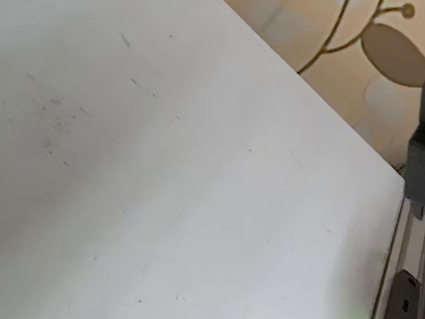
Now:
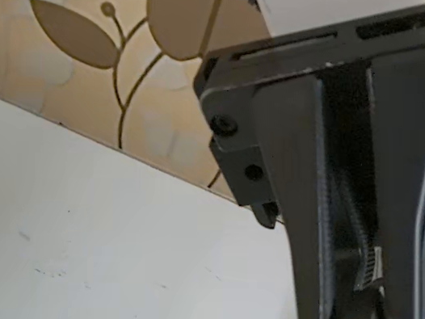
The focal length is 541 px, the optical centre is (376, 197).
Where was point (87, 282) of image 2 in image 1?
[178, 113]
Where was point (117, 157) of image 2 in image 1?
[222, 5]
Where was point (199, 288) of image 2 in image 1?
[281, 166]
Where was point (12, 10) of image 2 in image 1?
out of view
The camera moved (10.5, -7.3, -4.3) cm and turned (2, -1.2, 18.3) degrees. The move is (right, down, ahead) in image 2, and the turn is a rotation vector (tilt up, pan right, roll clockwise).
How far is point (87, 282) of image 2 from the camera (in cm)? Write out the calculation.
Same point in image 1: (178, 113)
Lens distortion: small, but non-square pixels can throw off triangulation
Depth ≈ 52.2 cm
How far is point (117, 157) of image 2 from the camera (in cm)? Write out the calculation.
Same point in image 1: (222, 5)
Lens distortion: small, but non-square pixels can throw off triangulation
Depth ≈ 66.3 cm
